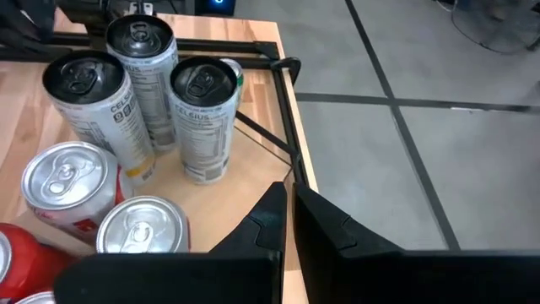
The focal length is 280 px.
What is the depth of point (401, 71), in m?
2.048
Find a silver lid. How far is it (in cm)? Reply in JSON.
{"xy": [64, 174], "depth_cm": 19.3}
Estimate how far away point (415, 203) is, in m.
1.486
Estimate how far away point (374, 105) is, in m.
1.812
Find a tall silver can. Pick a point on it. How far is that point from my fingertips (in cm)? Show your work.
Where the fingertips would meet: pixel (294, 195), depth ≈ 10.9 cm
Tall silver can: pixel (203, 94), depth ≈ 21.2 cm
Forward = object depth − fingertip depth = 21.2 − 10.9 = 10.3 cm
Right of the fingertips ≈ -6.0 cm
Down from the fingertips ≈ -6.1 cm
Straight-line distance = √(forward² + right² + down²) = √(10.3² + (-6.0)² + (-6.1)²) = 13.4 cm
